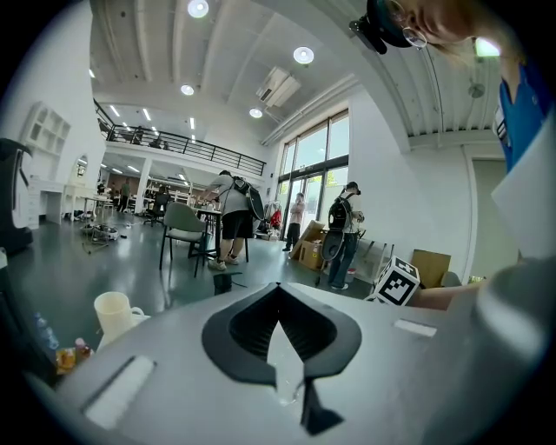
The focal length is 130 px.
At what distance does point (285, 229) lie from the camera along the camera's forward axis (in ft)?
16.19

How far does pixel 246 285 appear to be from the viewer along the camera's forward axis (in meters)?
1.38

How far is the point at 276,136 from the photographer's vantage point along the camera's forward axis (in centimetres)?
551.7

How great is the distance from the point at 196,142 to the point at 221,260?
6.99 m

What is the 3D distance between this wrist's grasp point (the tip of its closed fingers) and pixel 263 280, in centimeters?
165.6

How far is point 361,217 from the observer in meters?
1.59

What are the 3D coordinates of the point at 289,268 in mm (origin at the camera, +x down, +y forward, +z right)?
(869, 2196, 219)

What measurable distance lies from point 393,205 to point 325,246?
4.827 feet

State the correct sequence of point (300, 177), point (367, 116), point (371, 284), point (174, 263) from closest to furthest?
1. point (174, 263)
2. point (371, 284)
3. point (367, 116)
4. point (300, 177)

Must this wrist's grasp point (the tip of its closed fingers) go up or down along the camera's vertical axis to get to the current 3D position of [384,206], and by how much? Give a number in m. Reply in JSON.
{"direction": "up", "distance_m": 0.271}

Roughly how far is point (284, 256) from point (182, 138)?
267.85 inches

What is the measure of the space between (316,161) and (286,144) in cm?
251.9

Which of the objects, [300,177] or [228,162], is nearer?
[300,177]

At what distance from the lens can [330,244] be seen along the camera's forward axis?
1.72 m

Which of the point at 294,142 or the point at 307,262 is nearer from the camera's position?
the point at 307,262

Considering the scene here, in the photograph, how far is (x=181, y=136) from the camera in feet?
14.60

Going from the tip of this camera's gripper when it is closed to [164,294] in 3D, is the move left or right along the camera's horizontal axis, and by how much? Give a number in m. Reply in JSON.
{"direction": "left", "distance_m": 0.986}

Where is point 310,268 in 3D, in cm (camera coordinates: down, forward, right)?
(92.5, 230.5, 62.1)

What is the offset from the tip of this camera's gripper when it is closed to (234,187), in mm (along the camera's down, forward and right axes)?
(-468, 1558, -567)

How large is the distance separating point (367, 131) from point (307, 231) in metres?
2.66

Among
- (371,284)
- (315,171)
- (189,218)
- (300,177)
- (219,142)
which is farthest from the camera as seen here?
(219,142)

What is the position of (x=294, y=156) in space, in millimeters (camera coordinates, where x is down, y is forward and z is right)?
(-2552, 5021, 690)

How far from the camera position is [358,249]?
1959 millimetres

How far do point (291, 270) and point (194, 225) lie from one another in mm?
1592

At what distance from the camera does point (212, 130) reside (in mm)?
5110

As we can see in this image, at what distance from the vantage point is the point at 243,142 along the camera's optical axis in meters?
5.89
